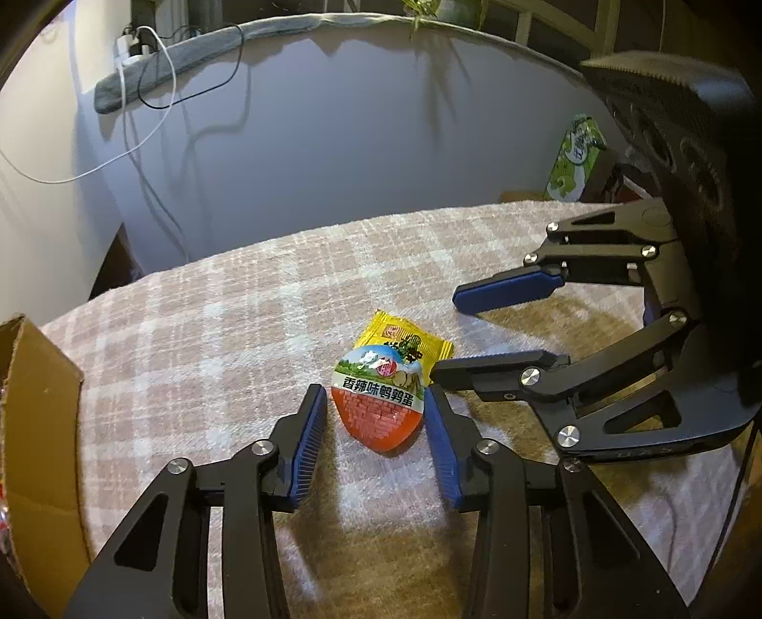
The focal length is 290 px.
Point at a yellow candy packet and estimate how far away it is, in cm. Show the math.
Location: (379, 381)
Edges: (340, 359), (423, 401)
Size in the image = sqrt((423 - 340)**2 + (401 - 359)**2) = 93 px
Physical size ~ 3.7 cm
Distance = focal length * physical size / size in the image = 290 * 3.7 / 93 = 11.5 cm
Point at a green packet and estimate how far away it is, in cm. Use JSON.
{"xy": [583, 143], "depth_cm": 50.6}
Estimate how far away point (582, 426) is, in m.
0.07
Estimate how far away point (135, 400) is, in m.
0.11
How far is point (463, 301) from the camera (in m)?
0.14
